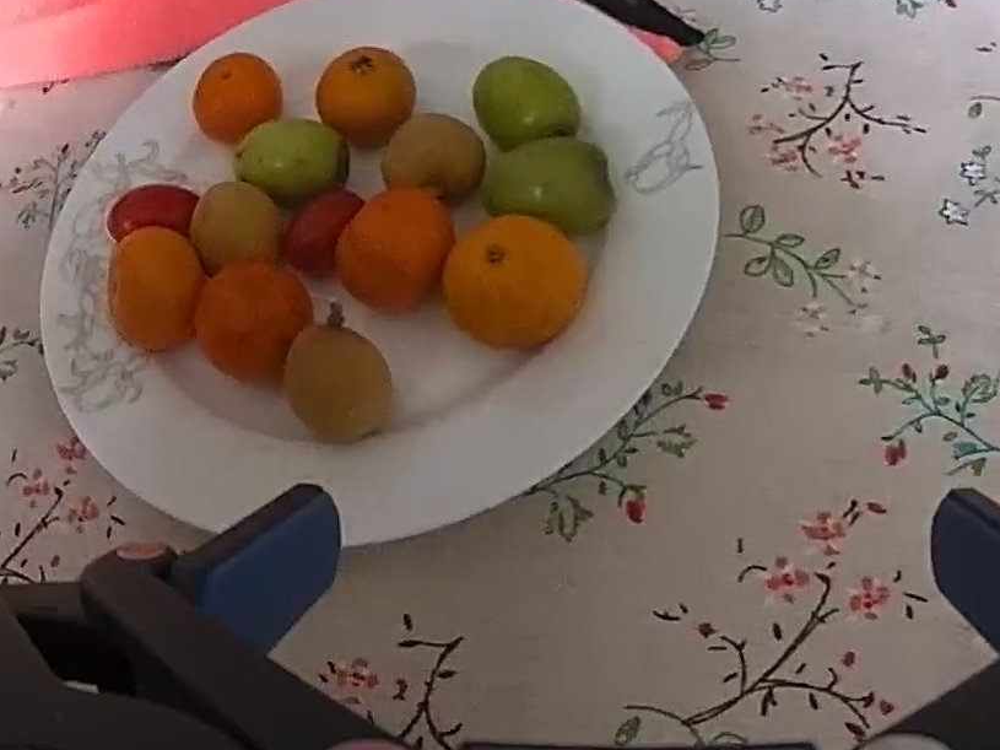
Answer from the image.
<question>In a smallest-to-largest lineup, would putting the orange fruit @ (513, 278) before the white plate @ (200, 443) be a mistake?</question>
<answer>No</answer>
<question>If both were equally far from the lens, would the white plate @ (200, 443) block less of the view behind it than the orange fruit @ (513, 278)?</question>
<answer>No</answer>
